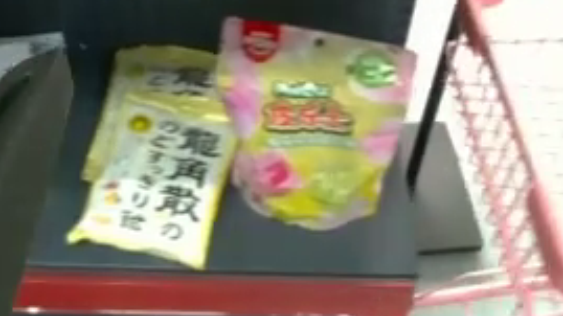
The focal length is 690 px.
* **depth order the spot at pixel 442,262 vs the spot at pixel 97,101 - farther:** the spot at pixel 442,262
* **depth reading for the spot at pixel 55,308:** 66.2 centimetres
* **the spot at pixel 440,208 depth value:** 131.7 centimetres
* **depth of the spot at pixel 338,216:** 68.6 centimetres
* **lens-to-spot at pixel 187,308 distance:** 67.5 centimetres
